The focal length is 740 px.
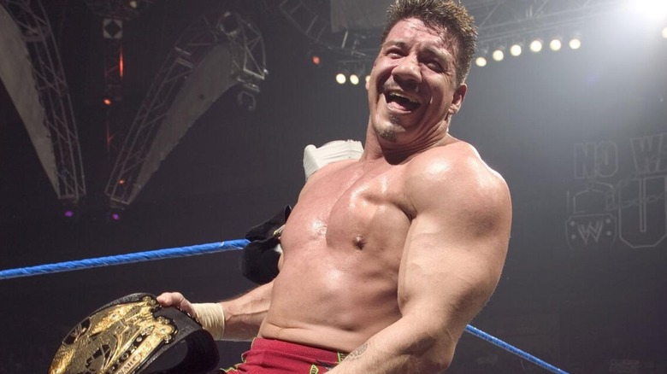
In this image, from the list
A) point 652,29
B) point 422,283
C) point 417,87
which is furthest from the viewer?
point 652,29

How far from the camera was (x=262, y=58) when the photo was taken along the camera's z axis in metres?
6.23

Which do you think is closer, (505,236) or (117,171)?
(505,236)

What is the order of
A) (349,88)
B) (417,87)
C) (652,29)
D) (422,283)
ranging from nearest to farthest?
(422,283) → (417,87) → (652,29) → (349,88)

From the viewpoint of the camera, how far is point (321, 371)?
1.18m

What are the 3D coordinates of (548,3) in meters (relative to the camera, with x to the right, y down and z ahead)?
(1.46, -1.24, 5.01)

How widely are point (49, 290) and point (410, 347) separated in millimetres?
7198

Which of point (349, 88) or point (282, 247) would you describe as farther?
point (349, 88)

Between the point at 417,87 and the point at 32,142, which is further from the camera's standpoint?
the point at 32,142

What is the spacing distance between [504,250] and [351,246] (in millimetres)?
256

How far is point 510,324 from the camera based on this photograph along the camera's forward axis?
5910 millimetres

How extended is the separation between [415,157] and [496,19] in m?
4.11

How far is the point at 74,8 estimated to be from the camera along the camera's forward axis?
680 cm

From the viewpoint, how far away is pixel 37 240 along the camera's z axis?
7.46 meters

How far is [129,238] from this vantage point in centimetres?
721

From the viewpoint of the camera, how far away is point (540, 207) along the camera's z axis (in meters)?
5.89

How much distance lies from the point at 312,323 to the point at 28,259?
22.9ft

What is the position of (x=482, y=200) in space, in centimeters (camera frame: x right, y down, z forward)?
(24, 2, 117)

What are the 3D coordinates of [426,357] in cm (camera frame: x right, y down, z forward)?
(14, 25, 110)

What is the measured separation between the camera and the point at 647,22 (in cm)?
537

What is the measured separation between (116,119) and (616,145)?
440 cm

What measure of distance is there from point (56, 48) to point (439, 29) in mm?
5707

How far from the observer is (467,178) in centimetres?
120
